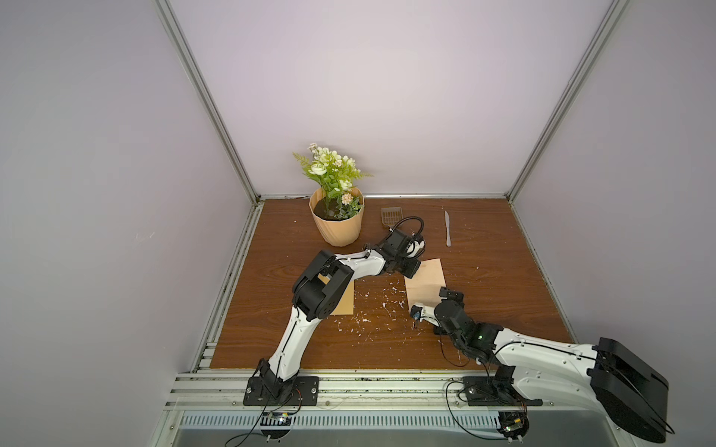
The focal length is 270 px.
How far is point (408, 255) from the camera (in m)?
0.87
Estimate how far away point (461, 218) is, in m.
1.15
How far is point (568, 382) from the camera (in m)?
0.53
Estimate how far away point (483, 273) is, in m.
0.99
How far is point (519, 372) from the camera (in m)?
0.63
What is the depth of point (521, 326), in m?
0.86
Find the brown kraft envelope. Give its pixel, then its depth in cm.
(346, 303), 91.0 cm
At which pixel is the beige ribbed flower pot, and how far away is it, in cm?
(336, 231), 97.0 cm
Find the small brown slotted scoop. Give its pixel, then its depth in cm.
(392, 216), 115.9 cm
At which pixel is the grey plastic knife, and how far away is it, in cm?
(448, 239), 108.1 cm
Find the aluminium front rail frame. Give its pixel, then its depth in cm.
(339, 391), 76.6 cm
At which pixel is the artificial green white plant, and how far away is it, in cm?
(336, 177), 88.1 cm
